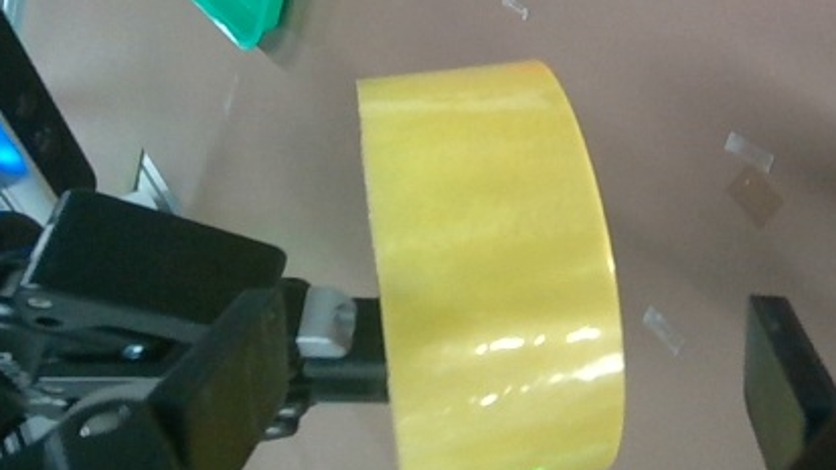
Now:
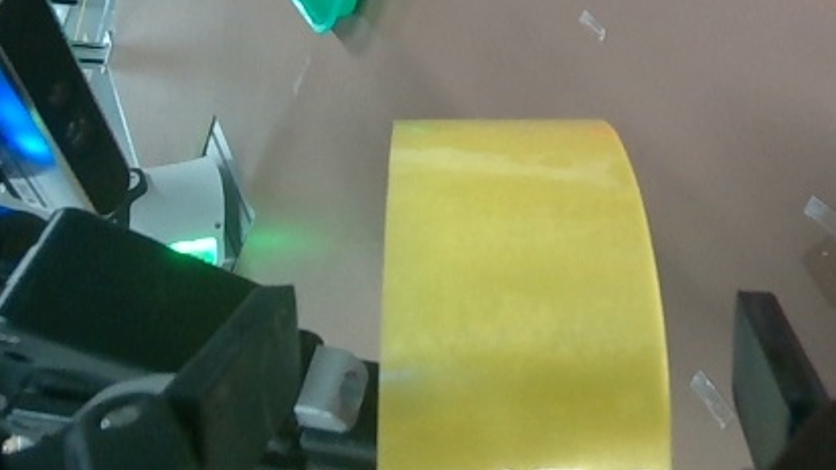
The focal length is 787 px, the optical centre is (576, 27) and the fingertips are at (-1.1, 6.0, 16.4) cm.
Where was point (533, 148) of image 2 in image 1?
[482, 87]
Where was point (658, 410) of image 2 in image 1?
[605, 281]
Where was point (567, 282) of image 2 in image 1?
[527, 180]
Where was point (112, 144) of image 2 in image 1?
[78, 152]
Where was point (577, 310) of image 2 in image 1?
[532, 203]
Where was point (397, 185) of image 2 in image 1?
[371, 128]
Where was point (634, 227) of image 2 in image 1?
[572, 137]
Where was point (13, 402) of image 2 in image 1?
[38, 372]
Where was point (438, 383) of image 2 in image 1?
[428, 281]
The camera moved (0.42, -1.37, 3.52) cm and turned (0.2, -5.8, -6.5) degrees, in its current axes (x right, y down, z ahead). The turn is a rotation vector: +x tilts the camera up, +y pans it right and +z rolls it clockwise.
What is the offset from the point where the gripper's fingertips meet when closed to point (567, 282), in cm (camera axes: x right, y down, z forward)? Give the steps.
Match in image 1: (527, 180)
Lens distortion: small
With the camera's turn undone = (527, 180) rotated by (-0.2, 5.8, 6.5) degrees = (589, 180)
Disparity in y = 180 - 282 = -102 px
Pixels from centre = 180 - 27 = 153 px
Depth = (focal length × move down - pixels from centre × move ahead) / disparity = (787 × (-1.37) - 153 × 3.52) / (-102) = (-1078.19 - 538.56) / (-102) = -1616.75 / (-102) = 15.9 cm
Right of the camera = (x - centre x) × depth / focal length = (567 - 576) × 15.9 / 787 = -0.2 cm
Down from the camera = (y - centre y) × depth / focal length = (282 - 27) × 15.9 / 787 = 5.2 cm
From the fingertips = (right, down, depth) - fingertips = (-0.2, 5.2, 15.9) - (-1.1, 6.0, 16.4) = (0.9, -0.8, -0.5) cm
Between the fingers? yes
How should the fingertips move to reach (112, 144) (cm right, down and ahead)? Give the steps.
Match in image 1: (78, 152)
Lens distortion: small
With the camera's turn undone = (78, 152) rotated by (-0.2, 5.8, 6.5) degrees = (173, 98)
Disparity in x = 173 - 112 = 61 px
Pixels from centre = 173 - 576 = -403 px
Depth = (focal length × move right - pixels from centre × move ahead) / disparity = (787 × 0.42 - (-403) × 3.52) / 61 = (330.54 - (-1418.56)) / 61 = 1749.1 / 61 = 28.7 cm
Right of the camera ≈ -17.1 cm
Down from the camera ≈ 4.3 cm
From the fingertips = (right, down, depth) - fingertips = (-17.1, 4.3, 28.7) - (-1.1, 6.0, 16.4) = (-16.0, -1.7, 12.3) cm
Between the fingers? no
